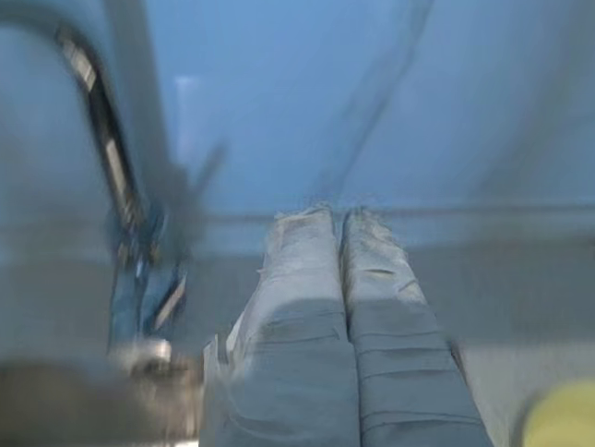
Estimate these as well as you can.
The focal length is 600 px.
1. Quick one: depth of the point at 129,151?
roughly 364 mm
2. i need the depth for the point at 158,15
roughly 374 mm
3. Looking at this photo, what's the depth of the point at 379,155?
roughly 484 mm
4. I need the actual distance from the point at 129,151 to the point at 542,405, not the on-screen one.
roughly 367 mm
